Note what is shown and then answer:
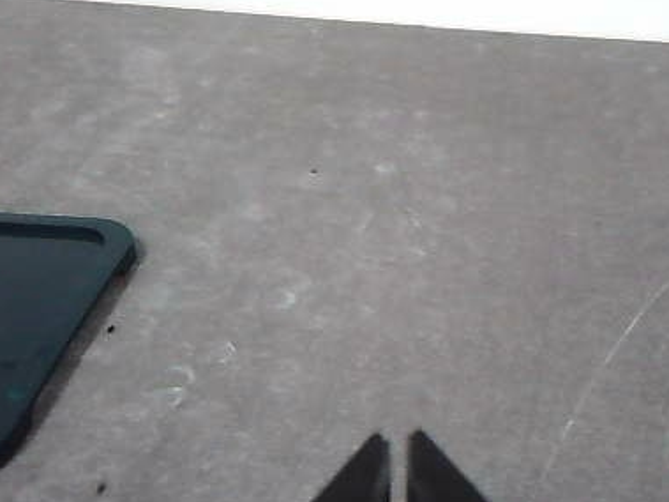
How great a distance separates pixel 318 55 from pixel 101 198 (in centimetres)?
25.4

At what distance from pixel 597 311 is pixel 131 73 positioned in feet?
1.249

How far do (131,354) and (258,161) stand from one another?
0.570ft

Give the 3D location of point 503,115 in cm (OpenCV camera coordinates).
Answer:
(11.2, -8.9, 52.1)

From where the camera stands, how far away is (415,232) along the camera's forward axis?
39.7cm

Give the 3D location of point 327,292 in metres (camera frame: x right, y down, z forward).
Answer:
(-0.003, 0.018, 0.354)

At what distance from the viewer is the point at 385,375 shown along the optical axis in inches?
12.05

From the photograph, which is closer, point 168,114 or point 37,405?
point 37,405

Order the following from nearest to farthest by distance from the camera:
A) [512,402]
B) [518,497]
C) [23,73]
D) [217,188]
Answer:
[518,497]
[512,402]
[217,188]
[23,73]

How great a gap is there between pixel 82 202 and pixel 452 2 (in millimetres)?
378

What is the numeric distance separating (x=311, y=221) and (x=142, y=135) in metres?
0.144

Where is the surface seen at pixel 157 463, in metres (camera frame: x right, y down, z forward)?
(-0.059, 0.071, 0.270)

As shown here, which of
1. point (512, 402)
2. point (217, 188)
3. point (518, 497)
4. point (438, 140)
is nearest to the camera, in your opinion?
point (518, 497)

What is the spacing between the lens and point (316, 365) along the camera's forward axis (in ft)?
1.022

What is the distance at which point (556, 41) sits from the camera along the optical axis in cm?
65.4

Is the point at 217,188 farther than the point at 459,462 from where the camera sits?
Yes

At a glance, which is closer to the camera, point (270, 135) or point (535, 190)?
point (535, 190)

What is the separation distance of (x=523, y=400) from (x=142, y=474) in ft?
0.452

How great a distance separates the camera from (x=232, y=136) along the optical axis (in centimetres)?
48.9

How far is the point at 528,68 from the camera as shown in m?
0.602

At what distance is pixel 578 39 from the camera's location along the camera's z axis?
66.0 cm

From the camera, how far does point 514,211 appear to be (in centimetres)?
41.5

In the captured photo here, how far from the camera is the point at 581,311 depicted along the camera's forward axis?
34.0 centimetres
